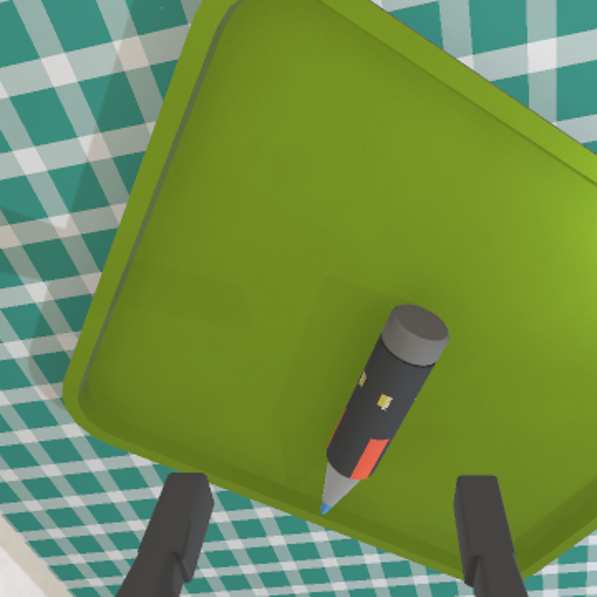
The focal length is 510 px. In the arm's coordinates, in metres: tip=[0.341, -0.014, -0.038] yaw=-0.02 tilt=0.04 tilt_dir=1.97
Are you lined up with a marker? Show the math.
Marker: at (382, 397)
Where the gripper would land: (344, 367)
Gap right in the picture ≈ 0.013 m
Gap up in the picture ≈ 0.003 m
Picture right, in the arm's axes = (cos(yaw), sin(yaw)) = (cos(-0.02), sin(-0.02)) = (1.000, -0.020)
Picture up, in the arm's axes = (-sin(yaw), cos(yaw)) = (0.020, 1.000)
Move = gap right · picture right + gap up · picture up = 0.013 · (1.000, -0.020) + 0.003 · (0.020, 1.000) = (0.013, 0.003) m
New position = tip + move = (0.341, -0.014) + (0.013, 0.003) = (0.354, -0.011) m
Length of the move = √(0.013² + 0.003²) = 0.013 m
Lined up (within 0.02 m)? 0.013 < 0.02, so yes
